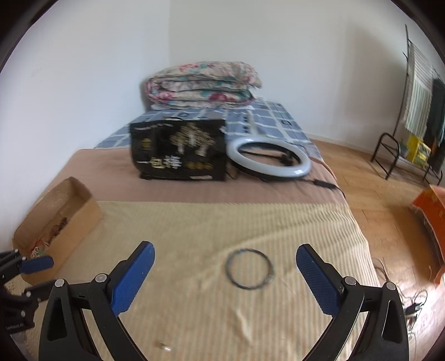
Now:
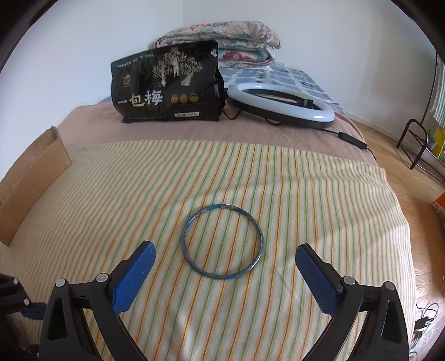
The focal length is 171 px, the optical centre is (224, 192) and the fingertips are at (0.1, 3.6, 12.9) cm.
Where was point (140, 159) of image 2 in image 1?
[176, 219]
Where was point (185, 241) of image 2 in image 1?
[230, 272]
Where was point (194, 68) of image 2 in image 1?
[207, 141]
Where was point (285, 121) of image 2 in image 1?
[273, 179]
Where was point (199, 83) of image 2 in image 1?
[212, 154]
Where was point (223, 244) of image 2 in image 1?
[251, 270]
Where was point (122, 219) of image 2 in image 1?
[183, 266]
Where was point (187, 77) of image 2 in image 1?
[201, 147]
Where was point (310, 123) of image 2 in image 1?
[292, 178]
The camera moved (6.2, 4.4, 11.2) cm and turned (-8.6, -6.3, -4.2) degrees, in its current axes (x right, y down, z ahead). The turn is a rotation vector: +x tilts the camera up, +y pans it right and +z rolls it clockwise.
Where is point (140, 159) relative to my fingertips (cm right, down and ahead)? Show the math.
In image 1: (176, 219)
Lens distortion: too large to triangulate
Depth by eye ≈ 21.8 cm
Right of the camera ≈ -11.9 cm
Down from the camera ≈ -4.8 cm
Offset = (right, down, depth) - fingertips = (-11.9, -4.8, 21.8) - (0.1, 3.6, 12.9) = (-12.0, -8.4, 8.9) cm
Between the fingers? no
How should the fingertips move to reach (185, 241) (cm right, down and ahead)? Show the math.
In image 1: (230, 272)
Lens distortion: small
Without the rotation = (230, 272) rotated by (8.6, 6.3, 4.2) degrees = (243, 244)
Disparity in x = 243 - 185 = 58 px
Pixels from centre = 243 - 224 = 19 px
Depth = (focal length * move right - pixels from centre * move ahead) / disparity = (171 * 6.2 - 19 * 11.2) / 58 = (1060.2 - 212.8) / 58 = 847.4 / 58 = 14.6 cm
Right of the camera = (x - centre x) * depth / focal length = (185 - 224) * 14.6 / 171 = -3.3 cm
Down from the camera = (y - centre y) * depth / focal length = (241 - 192) * 14.6 / 171 = 4.2 cm
Offset = (right, down, depth) - fingertips = (-3.3, 4.2, 14.6) - (0.1, 3.6, 12.9) = (-3.4, 0.6, 1.7) cm
Between the fingers? maybe
